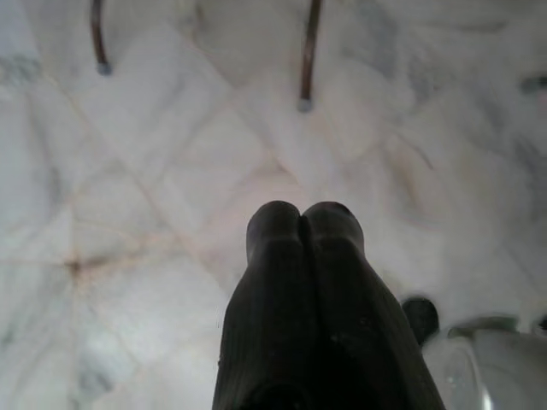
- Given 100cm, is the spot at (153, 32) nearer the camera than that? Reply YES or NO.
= YES.
